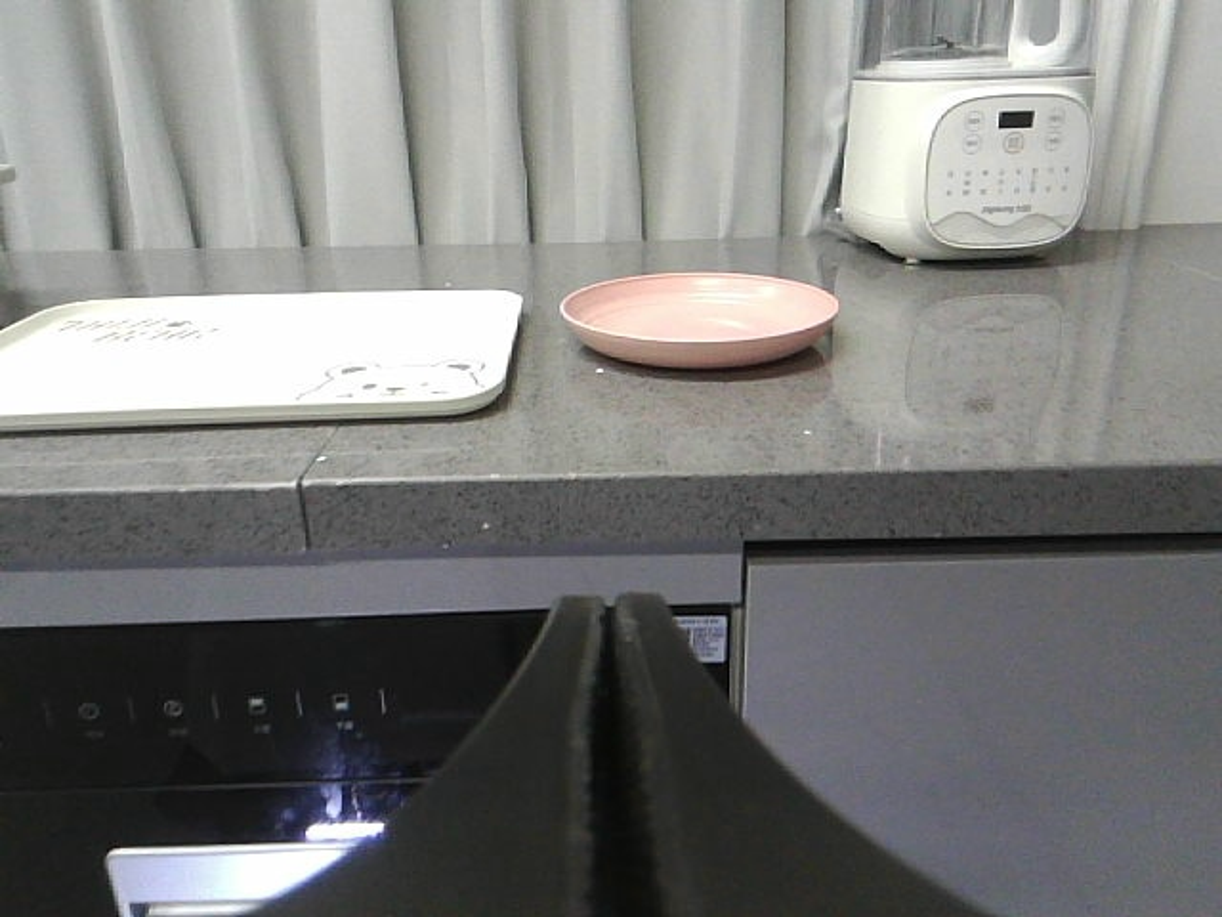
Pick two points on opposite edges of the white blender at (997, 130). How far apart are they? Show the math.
Physical size ~ 21.8 cm
Endpoints: (848, 130), (1091, 130)
Size in pixels = 1091 - 848 = 243 px
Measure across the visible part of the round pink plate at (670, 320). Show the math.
Physical size ~ 18.3 cm
Endpoints: (566, 320), (831, 320)
Size in pixels = 831 - 566 = 265 px
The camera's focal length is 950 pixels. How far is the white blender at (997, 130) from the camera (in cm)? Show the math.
Distance from the camera = focal length * physical size / size in pixels = 950 * 21.8 / 243 = 85.2 cm
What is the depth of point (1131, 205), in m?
1.05
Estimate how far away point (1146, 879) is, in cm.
59.7
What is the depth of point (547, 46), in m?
1.02
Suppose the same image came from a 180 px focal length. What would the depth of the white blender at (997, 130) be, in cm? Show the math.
Distance from the camera = focal length * physical size / size in pixels = 180 * 21.8 / 243 = 16.1 cm
